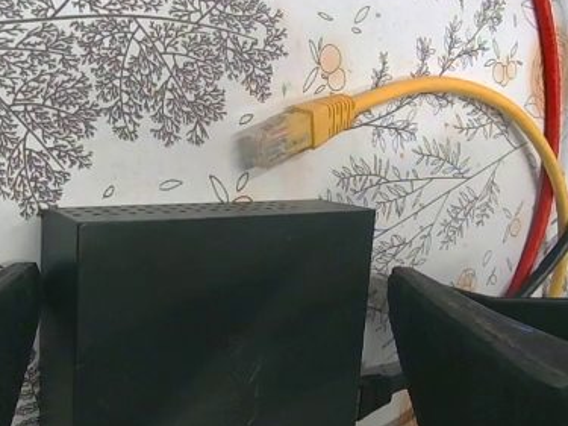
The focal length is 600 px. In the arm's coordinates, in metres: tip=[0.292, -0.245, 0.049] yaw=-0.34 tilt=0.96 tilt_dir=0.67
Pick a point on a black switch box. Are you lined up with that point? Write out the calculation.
Black switch box: pixel (205, 323)
Going straight down, the gripper lands at: (202, 275)
Gap right in the image ≈ 0.001 m
Gap up in the image ≈ -0.012 m
Image right, in the arm's axes = (cos(yaw), sin(yaw)) = (cos(-0.34), sin(-0.34)) = (0.943, -0.333)
Image up, in the arm's axes = (-sin(yaw), cos(yaw)) = (0.333, 0.943)
Move = gap right × image right + gap up × image up = 0.001 × (0.943, -0.333) + (-0.012) × (0.333, 0.943) = (-0.003, -0.012) m
Target = tip + move = (0.292, -0.245) + (-0.003, -0.012) = (0.289, -0.257) m
Length of the move = √((-0.003)² + (-0.012)²) = 0.012 m
Lined up (within 0.02 m)? 0.012 < 0.02, so yes
